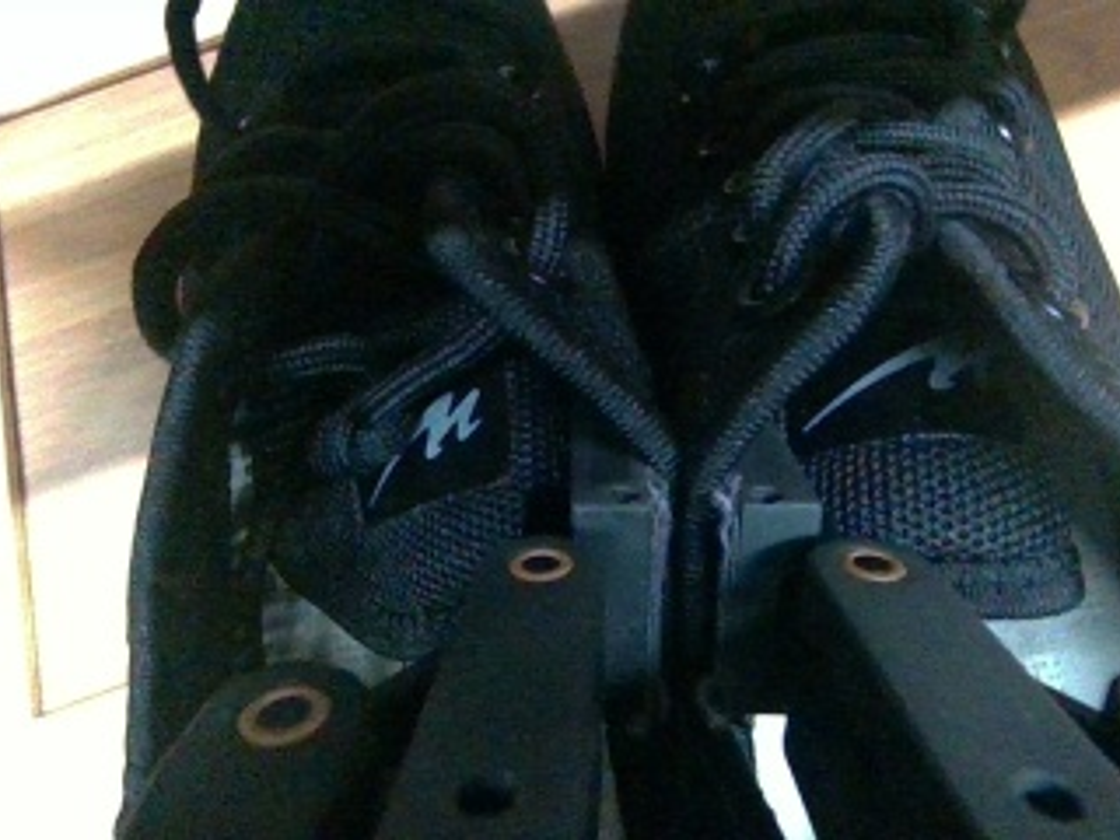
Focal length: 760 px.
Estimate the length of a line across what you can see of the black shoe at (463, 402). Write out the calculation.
Physical size ≈ 5.7 cm
Edges: (167, 398), (650, 405)
Size in the image = √((650 − 167)² + (405 − 398)²) = 483 px
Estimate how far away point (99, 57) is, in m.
0.24
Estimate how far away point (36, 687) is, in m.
0.18
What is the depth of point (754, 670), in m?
0.08
